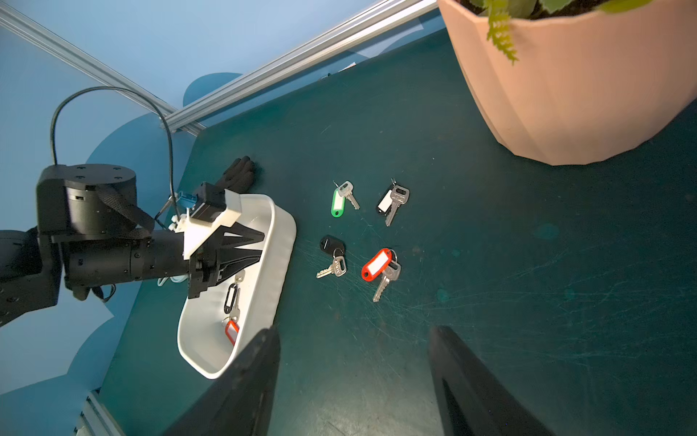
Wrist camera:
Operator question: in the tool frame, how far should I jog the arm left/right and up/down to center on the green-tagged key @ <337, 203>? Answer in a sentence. Go 0.9 inches to the left and 3.1 inches down.
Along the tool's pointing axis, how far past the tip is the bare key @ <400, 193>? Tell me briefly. Around 10.0 inches forward.
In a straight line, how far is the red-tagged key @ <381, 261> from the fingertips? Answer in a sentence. Distance is 8.9 inches.
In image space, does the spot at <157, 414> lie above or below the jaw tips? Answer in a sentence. The spot at <157, 414> appears below the jaw tips in the frame.
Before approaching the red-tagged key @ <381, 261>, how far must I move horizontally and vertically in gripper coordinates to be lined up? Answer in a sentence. The sideways and vertical offset from the gripper's axis to the red-tagged key @ <381, 261> is 1.5 inches to the right and 4.3 inches down.
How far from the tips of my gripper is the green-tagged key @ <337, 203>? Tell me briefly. About 12.0 inches.
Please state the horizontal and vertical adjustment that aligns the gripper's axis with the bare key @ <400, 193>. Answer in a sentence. To line the gripper up with the bare key @ <400, 193> in its own frame, it should move 2.6 inches to the right and 1.8 inches down.
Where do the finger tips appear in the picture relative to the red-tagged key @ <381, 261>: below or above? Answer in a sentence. In the picture, the finger tips are below the red-tagged key @ <381, 261>.
